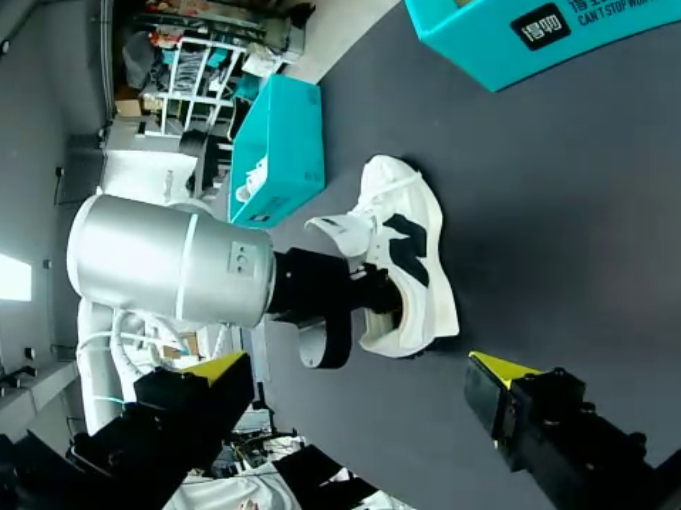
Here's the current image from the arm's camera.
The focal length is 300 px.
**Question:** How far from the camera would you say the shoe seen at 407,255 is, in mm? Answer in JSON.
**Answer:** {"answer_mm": 358}

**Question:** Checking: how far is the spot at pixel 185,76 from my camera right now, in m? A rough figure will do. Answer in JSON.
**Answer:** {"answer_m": 2.94}

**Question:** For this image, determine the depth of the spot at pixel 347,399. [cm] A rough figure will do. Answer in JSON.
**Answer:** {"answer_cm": 57}

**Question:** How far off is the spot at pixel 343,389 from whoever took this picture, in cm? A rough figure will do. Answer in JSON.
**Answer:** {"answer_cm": 59}

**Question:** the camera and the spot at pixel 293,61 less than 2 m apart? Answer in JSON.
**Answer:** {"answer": false}

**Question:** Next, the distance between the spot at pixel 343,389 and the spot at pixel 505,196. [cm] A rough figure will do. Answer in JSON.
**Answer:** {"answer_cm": 49}

